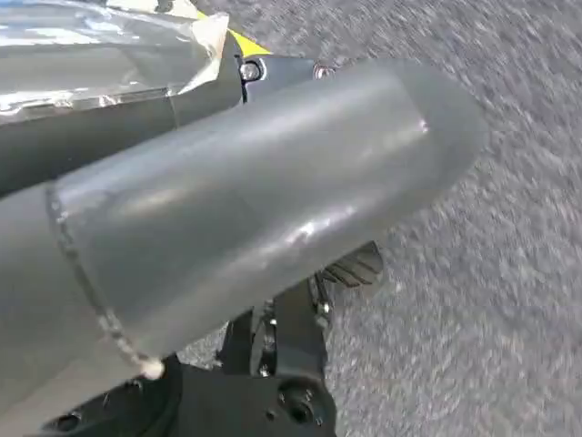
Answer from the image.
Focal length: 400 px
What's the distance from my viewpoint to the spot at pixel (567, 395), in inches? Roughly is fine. 17 in
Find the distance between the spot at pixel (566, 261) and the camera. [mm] 402 mm
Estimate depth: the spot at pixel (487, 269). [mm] 444 mm
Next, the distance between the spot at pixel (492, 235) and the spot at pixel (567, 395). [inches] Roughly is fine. 8 in
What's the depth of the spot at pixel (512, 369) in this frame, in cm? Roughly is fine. 46 cm
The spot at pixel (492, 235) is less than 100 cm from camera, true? Yes
